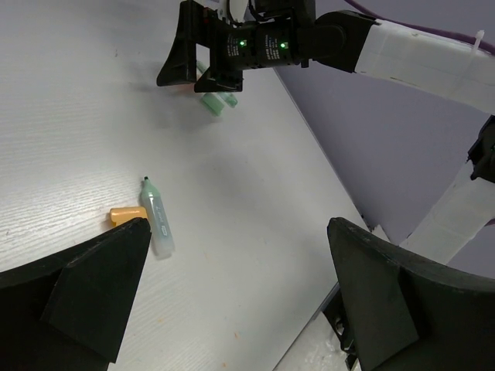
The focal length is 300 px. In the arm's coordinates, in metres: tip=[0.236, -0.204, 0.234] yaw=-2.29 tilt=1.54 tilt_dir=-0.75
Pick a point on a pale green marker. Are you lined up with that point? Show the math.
Pale green marker: pixel (162, 245)
Where the gripper would land, going straight down: (95, 314)
Offset right in the picture ≈ 0.052 m
Offset up in the picture ≈ 0.085 m
Picture right, in the arm's axes = (cos(yaw), sin(yaw)) = (cos(-2.29), sin(-2.29)) = (-0.659, -0.752)
Picture up, in the arm's axes = (-sin(yaw), cos(yaw)) = (0.752, -0.659)
Move = offset right × picture right + offset up × picture up = 0.052 × (-0.659, -0.752) + 0.085 × (0.752, -0.659) = (0.030, -0.095) m
Goal = tip + move = (0.236, -0.204) + (0.030, -0.095) = (0.266, -0.299) m
Distance to move = √(0.030² + (-0.095)²) = 0.100 m
Lined up (within 0.02 m)? 0.100 ≥ 0.02, so no
